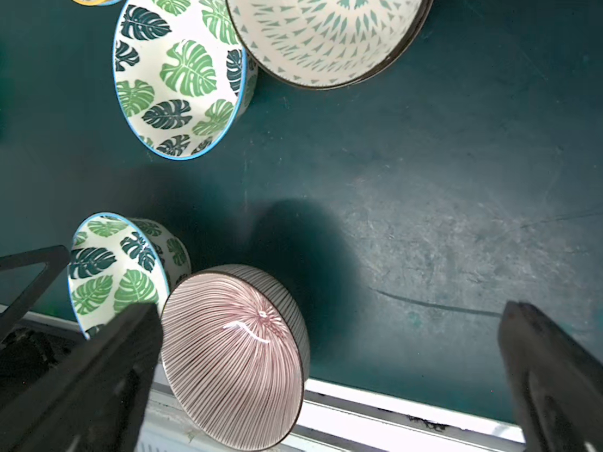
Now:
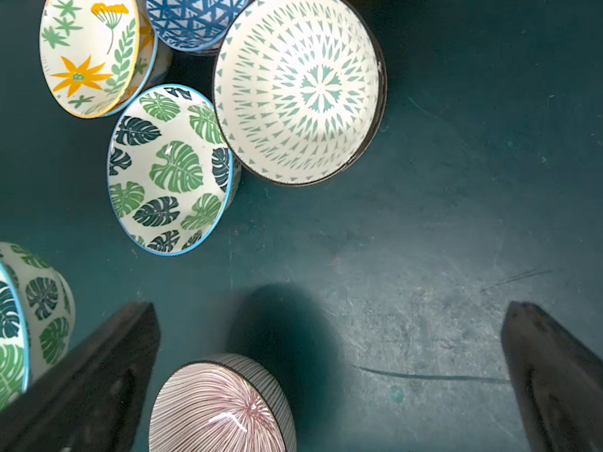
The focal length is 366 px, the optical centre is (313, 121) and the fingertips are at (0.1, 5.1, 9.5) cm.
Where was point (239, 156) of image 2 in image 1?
[252, 53]
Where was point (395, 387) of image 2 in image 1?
[413, 314]
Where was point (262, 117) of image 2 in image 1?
[282, 10]
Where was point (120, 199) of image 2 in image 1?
[128, 97]
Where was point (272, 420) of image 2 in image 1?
[284, 330]
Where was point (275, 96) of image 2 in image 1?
out of view
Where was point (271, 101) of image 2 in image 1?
out of view
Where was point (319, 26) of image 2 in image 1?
out of view
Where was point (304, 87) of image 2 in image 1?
out of view
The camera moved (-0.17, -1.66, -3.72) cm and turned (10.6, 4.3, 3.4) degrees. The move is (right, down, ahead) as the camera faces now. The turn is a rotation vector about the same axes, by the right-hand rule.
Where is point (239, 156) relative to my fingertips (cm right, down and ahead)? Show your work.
In image 1: (252, 53)
Lens distortion: small, but non-square pixels can throw off triangulation
Estimated depth ≈ 24.2 cm
Right of the camera = (x - centre x) × depth / focal length = (239 - 313) × 24.2 / 366 = -4.9 cm
Down from the camera = (y - centre y) × depth / focal length = (156 - 121) × 24.2 / 366 = 2.3 cm
Offset = (right, down, depth) - fingertips = (-4.9, 2.3, 24.2) - (0.1, 5.1, 9.5) = (-5.0, -2.8, 14.7) cm
Would the fingertips close on that exact spot? no
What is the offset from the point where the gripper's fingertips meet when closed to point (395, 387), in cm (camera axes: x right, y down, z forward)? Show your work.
In image 1: (413, 314)
Lens distortion: small, but non-square pixels can throw off triangulation
Estimated depth ≈ 26.4 cm
Right of the camera ≈ 5.9 cm
Down from the camera ≈ 17.9 cm
Offset = (right, down, depth) - fingertips = (5.9, 17.9, 26.4) - (0.1, 5.1, 9.5) = (5.8, 12.8, 16.9) cm
Would the fingertips close on that exact spot? no
